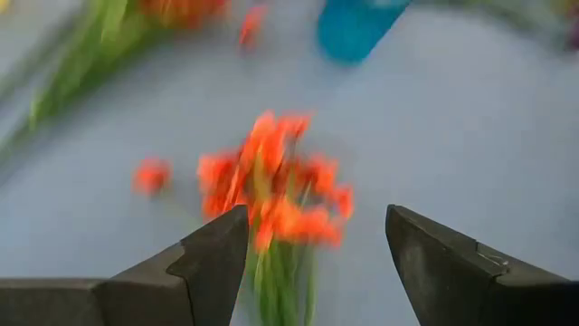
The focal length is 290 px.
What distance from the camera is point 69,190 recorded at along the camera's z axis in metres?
0.218

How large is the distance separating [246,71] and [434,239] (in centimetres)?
23.0

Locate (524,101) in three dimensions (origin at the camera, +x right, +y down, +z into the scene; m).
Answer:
(0.265, -0.073, 0.331)

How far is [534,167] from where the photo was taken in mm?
316

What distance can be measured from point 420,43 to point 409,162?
0.135 meters

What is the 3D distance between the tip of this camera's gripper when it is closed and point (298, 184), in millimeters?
140

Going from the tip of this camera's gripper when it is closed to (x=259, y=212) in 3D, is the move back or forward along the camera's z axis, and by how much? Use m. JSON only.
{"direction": "forward", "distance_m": 0.122}

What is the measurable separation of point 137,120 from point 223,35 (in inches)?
4.25

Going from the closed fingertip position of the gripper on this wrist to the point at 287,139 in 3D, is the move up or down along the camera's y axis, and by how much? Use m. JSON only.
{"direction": "up", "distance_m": 0.042}

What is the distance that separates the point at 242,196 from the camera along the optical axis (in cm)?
23.3

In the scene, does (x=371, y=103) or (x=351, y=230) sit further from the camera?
(x=371, y=103)

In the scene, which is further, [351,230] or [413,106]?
[413,106]

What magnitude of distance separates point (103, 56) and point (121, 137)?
63 mm

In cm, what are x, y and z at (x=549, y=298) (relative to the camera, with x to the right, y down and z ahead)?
(4.1, 2.1, 4.6)

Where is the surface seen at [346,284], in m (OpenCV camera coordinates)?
(0.047, 0.101, 0.248)

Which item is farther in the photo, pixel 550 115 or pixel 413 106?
pixel 550 115

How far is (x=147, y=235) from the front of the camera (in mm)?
223

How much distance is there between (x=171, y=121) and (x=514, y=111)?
0.360 meters

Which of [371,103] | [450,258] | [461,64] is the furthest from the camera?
[461,64]

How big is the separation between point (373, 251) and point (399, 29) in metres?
0.233

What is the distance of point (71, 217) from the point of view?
0.215 metres

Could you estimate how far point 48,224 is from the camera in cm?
21.1

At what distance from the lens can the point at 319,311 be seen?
0.785 ft

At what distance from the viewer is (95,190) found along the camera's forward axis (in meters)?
0.222

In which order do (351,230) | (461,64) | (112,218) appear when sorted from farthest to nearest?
(461,64)
(351,230)
(112,218)

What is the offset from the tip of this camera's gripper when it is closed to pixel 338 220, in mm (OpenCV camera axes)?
(31, 29, 148)

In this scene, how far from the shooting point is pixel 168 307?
0.052 meters
